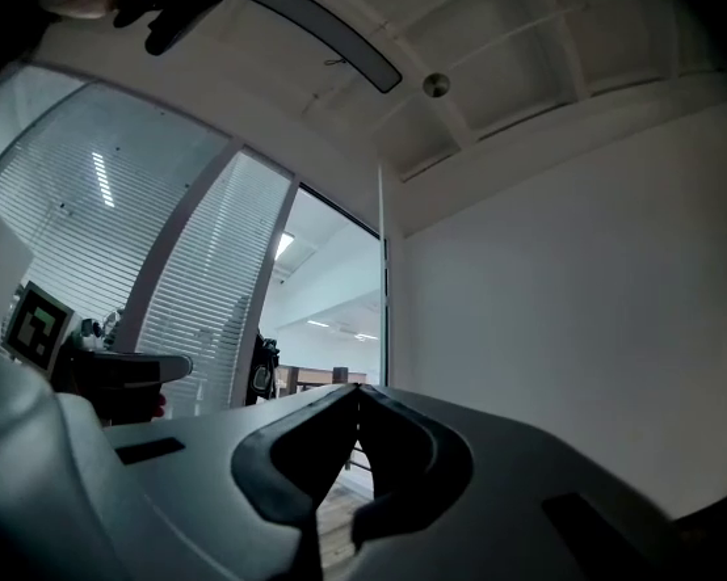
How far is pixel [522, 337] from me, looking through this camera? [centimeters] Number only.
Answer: 98
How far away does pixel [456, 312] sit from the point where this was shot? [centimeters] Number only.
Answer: 136
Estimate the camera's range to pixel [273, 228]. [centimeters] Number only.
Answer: 97
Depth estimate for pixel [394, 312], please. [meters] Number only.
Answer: 1.49
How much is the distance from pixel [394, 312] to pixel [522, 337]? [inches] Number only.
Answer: 35
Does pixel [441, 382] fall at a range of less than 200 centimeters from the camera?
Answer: yes
